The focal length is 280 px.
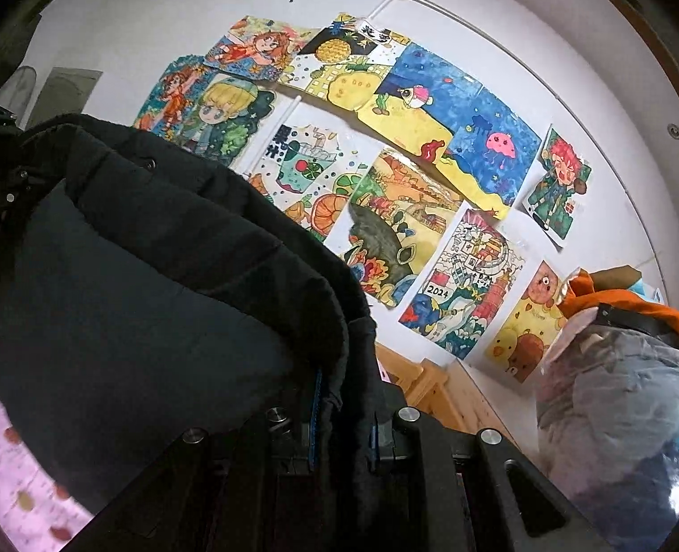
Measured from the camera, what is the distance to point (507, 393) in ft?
2.21

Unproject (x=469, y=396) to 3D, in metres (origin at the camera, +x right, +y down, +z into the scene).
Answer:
(0.310, 0.281, 0.559)

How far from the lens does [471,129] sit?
630mm

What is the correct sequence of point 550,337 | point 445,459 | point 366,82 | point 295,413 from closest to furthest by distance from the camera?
point 445,459 < point 295,413 < point 366,82 < point 550,337

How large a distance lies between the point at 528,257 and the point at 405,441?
834 mm

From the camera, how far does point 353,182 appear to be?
0.67m

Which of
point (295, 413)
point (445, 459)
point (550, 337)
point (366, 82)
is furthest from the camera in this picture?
point (550, 337)

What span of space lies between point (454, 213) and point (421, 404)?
0.51 metres

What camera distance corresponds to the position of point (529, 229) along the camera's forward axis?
0.67 m

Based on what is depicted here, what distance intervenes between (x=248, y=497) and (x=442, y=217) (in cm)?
72.9

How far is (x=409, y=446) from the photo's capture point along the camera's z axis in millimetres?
65

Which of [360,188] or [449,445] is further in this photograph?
[360,188]

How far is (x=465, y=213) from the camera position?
0.68 metres

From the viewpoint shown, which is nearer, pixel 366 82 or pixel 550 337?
pixel 366 82

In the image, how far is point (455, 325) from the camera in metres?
0.73

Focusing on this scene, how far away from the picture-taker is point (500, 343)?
73.5 cm

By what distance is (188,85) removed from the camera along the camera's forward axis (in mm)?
621

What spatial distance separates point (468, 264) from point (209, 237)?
704mm

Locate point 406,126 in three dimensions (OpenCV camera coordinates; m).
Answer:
(0.175, -0.395, 0.633)

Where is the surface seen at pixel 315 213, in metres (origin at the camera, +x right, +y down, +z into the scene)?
(-0.060, -0.158, 0.690)

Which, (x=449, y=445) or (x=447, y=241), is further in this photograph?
(x=447, y=241)

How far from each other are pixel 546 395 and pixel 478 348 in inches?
15.29

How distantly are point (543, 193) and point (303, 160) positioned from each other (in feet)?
2.34
